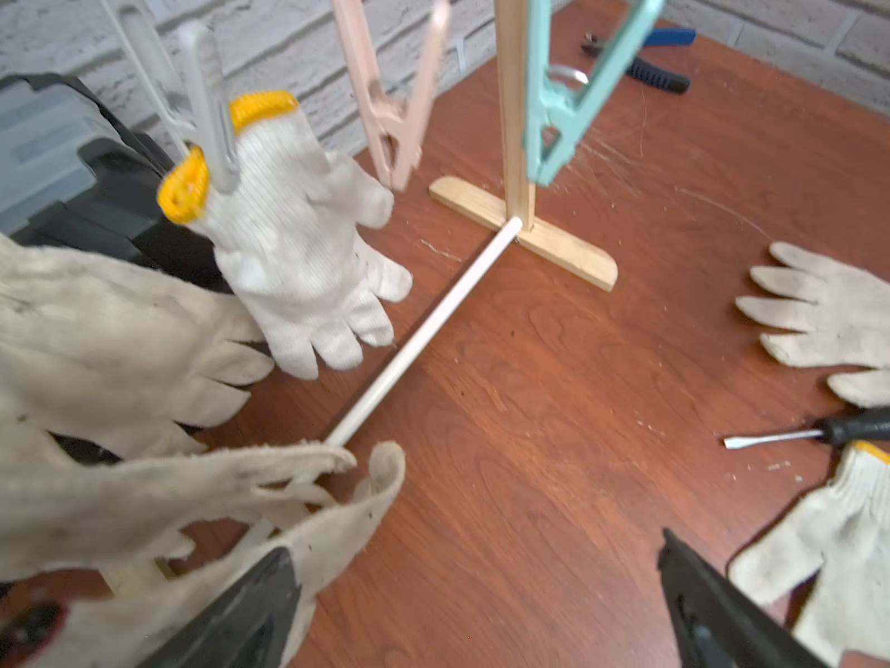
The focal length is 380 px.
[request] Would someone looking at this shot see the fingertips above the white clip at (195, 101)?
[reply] No
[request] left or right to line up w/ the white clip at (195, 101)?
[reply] Left
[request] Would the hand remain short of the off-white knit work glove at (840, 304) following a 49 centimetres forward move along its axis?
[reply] No
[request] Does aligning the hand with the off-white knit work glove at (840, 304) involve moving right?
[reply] Yes
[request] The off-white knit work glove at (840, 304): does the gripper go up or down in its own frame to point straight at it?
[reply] Down
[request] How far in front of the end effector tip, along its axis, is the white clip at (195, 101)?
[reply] Roughly 9.6 centimetres
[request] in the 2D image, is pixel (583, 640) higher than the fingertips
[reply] No
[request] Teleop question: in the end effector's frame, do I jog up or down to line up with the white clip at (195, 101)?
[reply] Up
